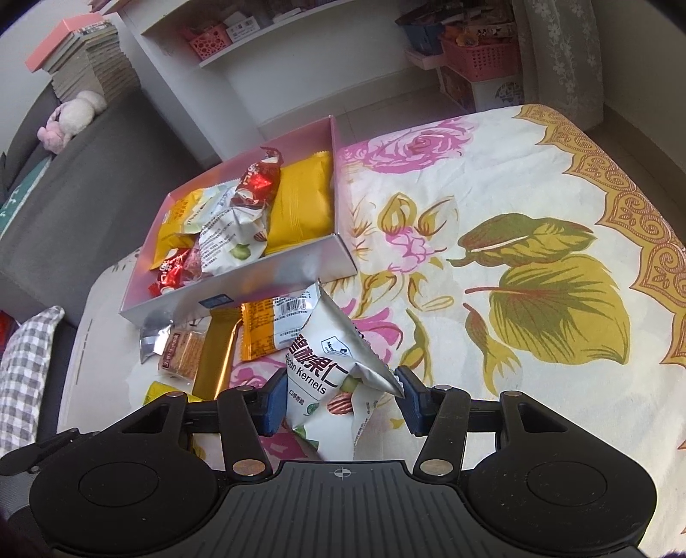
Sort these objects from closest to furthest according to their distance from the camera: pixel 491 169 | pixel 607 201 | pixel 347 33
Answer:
pixel 607 201
pixel 491 169
pixel 347 33

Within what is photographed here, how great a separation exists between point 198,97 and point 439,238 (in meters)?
0.78

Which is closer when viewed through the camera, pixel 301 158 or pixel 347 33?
pixel 301 158

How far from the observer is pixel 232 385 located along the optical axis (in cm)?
23.4

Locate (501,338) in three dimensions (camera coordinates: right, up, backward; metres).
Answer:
(0.098, -0.025, -0.181)

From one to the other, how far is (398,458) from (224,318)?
0.18 meters

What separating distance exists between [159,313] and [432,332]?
0.814ft

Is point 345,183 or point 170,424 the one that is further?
point 345,183

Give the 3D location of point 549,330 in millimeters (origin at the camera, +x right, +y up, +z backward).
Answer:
(129, -21, -170)

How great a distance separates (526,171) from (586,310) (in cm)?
14.3

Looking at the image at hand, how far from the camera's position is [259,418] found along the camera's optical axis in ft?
0.30

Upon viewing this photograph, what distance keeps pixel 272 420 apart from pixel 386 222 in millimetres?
207

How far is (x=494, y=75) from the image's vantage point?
61.8cm

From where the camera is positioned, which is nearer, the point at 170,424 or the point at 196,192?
the point at 170,424

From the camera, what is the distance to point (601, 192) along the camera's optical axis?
0.20 metres

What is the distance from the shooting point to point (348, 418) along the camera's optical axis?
12.1 centimetres

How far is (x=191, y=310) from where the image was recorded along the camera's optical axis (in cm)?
27.1

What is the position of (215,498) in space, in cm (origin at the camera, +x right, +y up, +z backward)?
(-2.3, -3.6, -4.6)

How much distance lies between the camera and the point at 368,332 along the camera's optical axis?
0.22m

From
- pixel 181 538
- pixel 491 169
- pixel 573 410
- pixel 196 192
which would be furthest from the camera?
pixel 196 192

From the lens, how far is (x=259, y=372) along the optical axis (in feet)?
0.75

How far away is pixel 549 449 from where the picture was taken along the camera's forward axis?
0.06 meters

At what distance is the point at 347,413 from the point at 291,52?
1144 millimetres
